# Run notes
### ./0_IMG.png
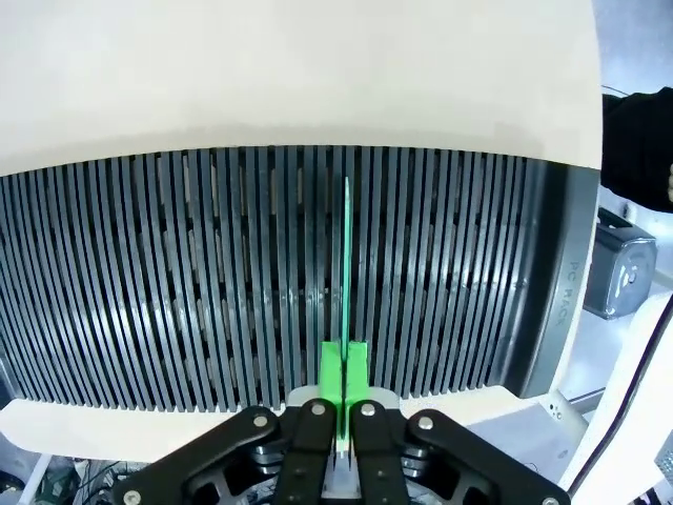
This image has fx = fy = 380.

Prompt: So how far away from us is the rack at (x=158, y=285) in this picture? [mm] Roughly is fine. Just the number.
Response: 210

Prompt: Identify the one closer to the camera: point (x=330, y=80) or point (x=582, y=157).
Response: point (x=330, y=80)

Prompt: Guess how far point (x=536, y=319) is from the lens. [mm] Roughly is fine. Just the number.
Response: 241

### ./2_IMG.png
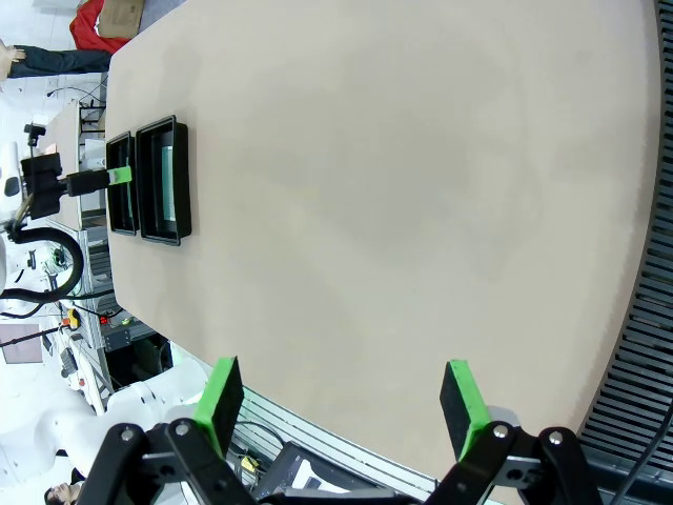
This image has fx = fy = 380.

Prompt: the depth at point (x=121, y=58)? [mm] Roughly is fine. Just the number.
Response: 629

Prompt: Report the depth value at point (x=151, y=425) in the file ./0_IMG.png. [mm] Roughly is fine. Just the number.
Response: 269

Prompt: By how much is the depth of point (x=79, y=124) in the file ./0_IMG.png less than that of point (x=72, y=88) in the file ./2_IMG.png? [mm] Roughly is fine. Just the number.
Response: 2268

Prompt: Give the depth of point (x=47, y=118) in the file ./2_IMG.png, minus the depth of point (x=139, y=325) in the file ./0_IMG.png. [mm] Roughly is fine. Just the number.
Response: 2133

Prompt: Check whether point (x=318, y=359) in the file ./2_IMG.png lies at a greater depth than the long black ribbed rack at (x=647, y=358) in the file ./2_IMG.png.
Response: yes

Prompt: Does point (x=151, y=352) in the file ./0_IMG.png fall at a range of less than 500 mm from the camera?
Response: yes

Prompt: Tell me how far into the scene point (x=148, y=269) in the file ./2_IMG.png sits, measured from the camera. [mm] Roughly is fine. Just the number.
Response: 652

